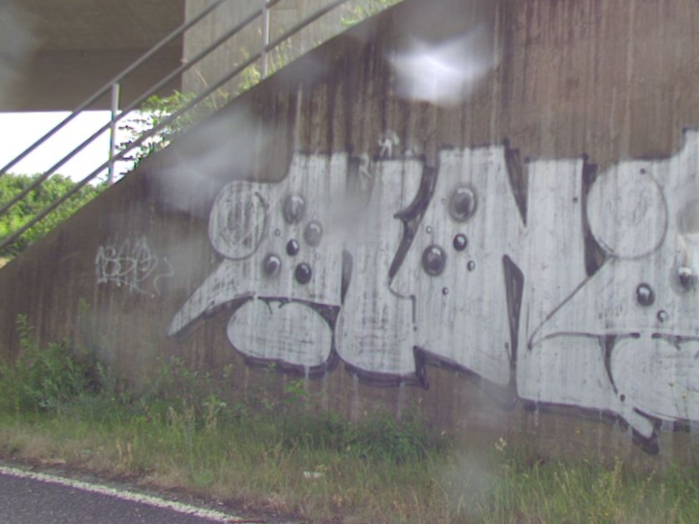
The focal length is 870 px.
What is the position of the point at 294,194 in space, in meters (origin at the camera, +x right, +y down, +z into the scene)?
(-0.47, -0.58, 7.76)

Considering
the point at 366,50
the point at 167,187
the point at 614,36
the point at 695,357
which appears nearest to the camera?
the point at 695,357

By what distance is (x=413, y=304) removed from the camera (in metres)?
7.00

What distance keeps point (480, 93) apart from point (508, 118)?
0.33m

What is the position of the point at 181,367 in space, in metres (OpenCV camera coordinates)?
(-1.58, 0.97, 8.47)

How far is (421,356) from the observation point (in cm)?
691

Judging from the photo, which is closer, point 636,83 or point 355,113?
point 636,83

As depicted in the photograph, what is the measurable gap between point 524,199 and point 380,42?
6.34ft

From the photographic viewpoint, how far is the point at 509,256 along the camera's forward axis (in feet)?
21.3

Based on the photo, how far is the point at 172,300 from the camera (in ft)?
28.1

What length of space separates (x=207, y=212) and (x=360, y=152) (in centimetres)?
178

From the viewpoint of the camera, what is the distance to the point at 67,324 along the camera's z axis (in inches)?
362

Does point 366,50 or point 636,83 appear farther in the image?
point 366,50

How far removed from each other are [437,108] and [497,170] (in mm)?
797

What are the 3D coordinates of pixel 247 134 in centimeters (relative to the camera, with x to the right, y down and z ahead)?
(-93, -115, 811)

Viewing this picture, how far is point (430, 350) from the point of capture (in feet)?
22.5

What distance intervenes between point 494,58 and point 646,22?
1218 millimetres

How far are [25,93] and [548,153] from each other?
744 inches

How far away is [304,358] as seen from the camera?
7.62m

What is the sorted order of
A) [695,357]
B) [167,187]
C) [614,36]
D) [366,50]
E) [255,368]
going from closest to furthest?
1. [695,357]
2. [614,36]
3. [366,50]
4. [255,368]
5. [167,187]

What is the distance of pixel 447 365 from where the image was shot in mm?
6824

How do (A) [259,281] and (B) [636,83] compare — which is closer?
(B) [636,83]

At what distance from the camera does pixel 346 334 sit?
7.38 m
